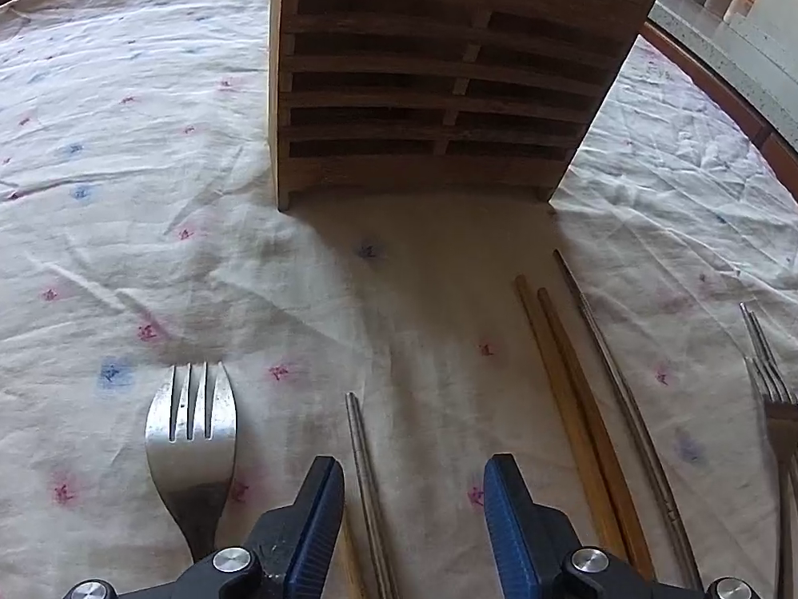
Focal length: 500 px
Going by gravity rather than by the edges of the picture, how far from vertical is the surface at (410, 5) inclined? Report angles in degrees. Approx. 1 degree
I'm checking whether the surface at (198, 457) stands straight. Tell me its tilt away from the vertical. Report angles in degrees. Approx. 88 degrees
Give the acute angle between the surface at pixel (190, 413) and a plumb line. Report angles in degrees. Approx. 68 degrees
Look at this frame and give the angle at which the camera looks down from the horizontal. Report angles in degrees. Approx. 51 degrees
